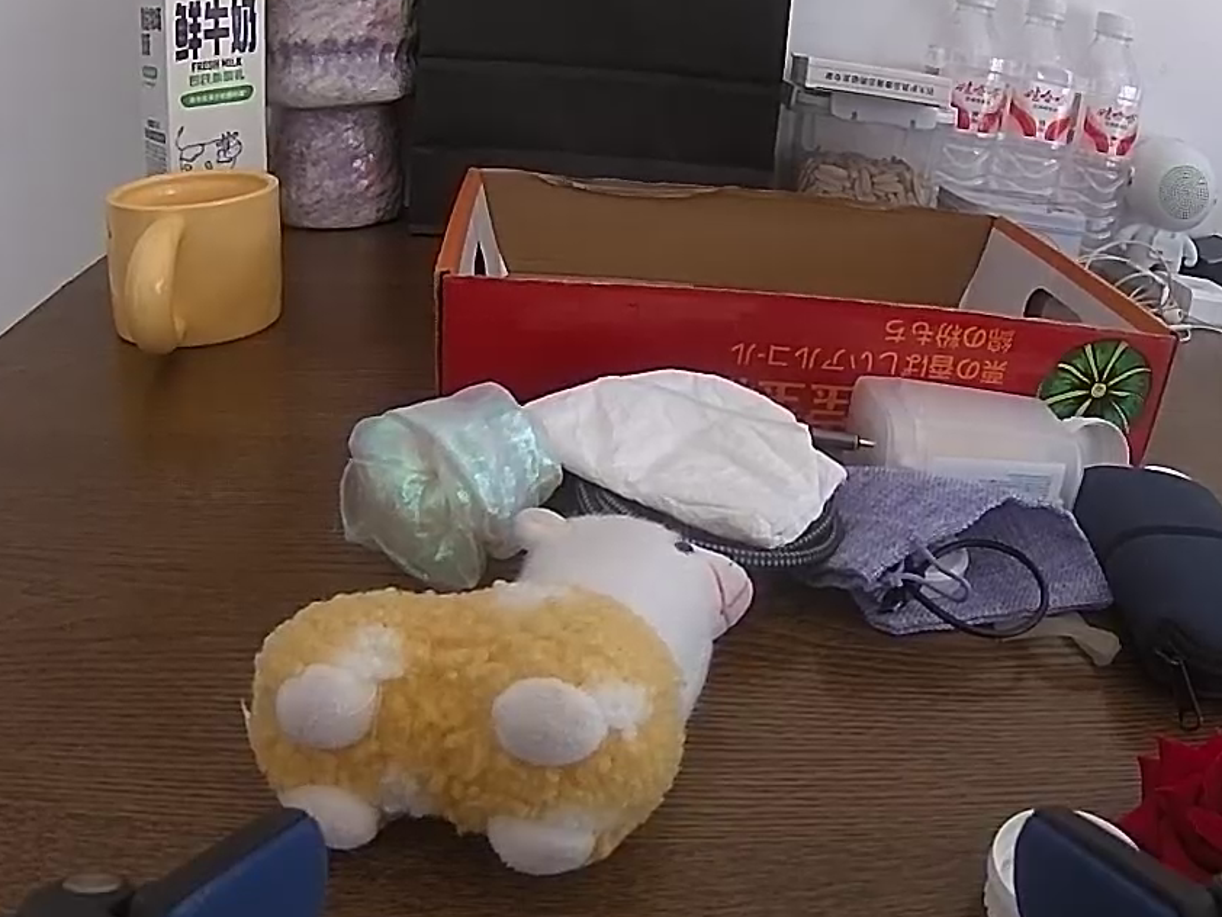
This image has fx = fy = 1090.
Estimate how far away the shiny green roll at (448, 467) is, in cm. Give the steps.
Actual size ≈ 6.4 cm
Edges: (386, 557), (503, 389)
Apparent size = √((503 - 386)² + (557 - 389)²) = 205 px
Depth = focal length · actual size / apparent size = 1090 · 6.4 / 205 = 34.0 cm
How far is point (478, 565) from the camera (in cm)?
33.2
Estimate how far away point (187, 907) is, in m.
0.099
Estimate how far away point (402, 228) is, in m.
0.752
